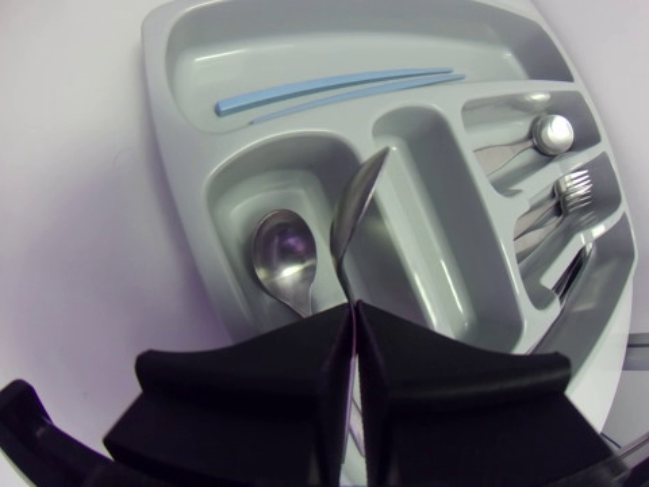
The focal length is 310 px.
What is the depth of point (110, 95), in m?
0.106
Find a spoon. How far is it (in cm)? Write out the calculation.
Pixel: (284, 244)
Edges: (284, 210), (284, 303)
Size in pixels = 303 - 210 = 93 px
Actual size ≈ 3.5 cm
Depth = focal length · actual size / size in pixels = 310 · 3.5 / 93 = 11.7 cm
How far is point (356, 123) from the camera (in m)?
0.115
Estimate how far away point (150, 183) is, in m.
0.113
